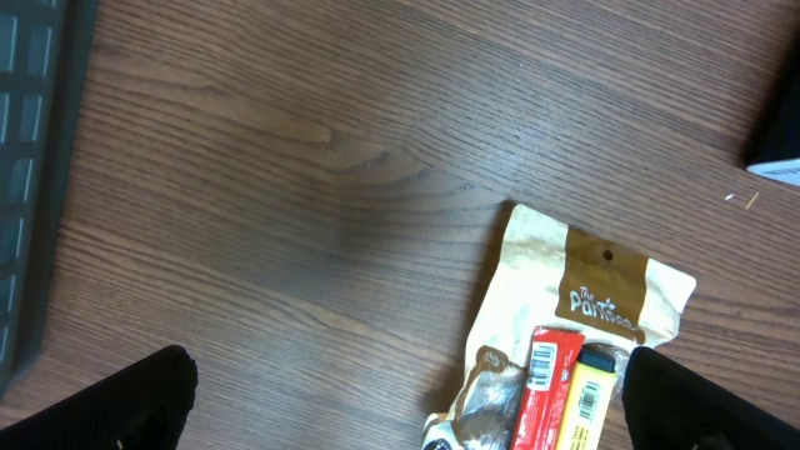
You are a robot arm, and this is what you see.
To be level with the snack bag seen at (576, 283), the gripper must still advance 149 mm.
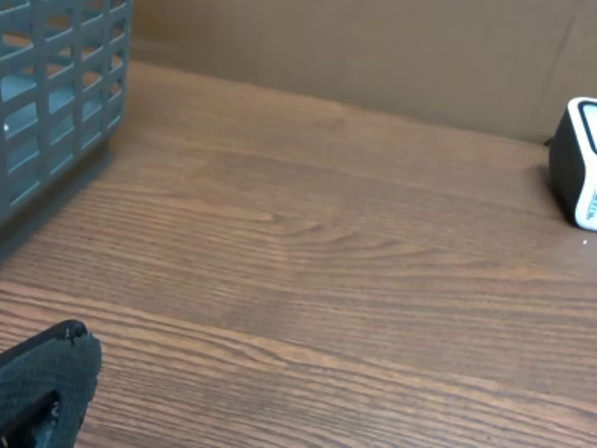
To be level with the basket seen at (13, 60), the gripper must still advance 191 mm.
